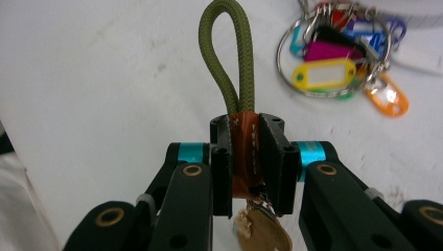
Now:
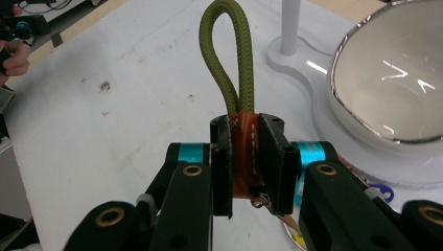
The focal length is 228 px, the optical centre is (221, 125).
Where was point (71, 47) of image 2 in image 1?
out of view
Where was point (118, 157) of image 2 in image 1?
[88, 33]
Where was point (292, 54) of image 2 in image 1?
out of view
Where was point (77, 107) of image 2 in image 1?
out of view
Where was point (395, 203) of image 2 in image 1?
[407, 42]
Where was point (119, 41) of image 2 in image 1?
out of view
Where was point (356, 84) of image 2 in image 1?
out of view
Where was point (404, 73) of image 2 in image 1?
out of view
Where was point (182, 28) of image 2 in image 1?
out of view
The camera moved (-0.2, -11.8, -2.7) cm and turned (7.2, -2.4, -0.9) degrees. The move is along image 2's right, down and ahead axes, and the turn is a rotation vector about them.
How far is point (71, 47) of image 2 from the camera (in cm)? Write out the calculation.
Same point in image 1: out of view, so can't triangulate
Estimated depth ≈ 44.3 cm
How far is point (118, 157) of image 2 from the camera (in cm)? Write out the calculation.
Same point in image 1: (88, 33)
Lens distortion: small
Without the rotation = (88, 33) rotated by (-7.2, 2.4, 0.9) degrees = (107, 65)
Shift in y = 65 − 157 = -92 px
Pixels from centre = 65 − 125 = -60 px
Depth = (focal length × move down − pixels from centre × move ahead) ÷ shift = (228 × (-11.8) − (-60) × (-2.7)) ÷ (-92) = (-2690.4 − 162) ÷ (-92) = -2852.4 ÷ (-92) = 31.0 cm
